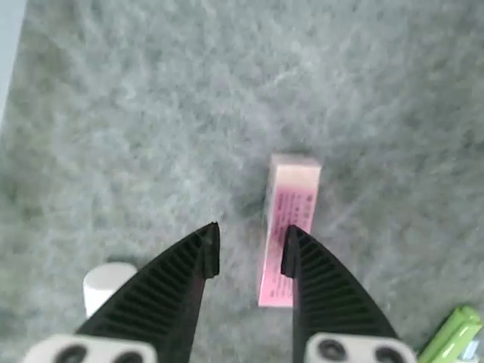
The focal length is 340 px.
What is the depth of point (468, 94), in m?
0.123
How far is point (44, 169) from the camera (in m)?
0.127
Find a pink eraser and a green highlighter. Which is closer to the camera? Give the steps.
Pink eraser: pixel (293, 184), depth ≈ 12.3 cm
Green highlighter: pixel (461, 327), depth ≈ 15.5 cm
Depths: 12.3 < 15.5
Answer: pink eraser
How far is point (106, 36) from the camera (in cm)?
11.2
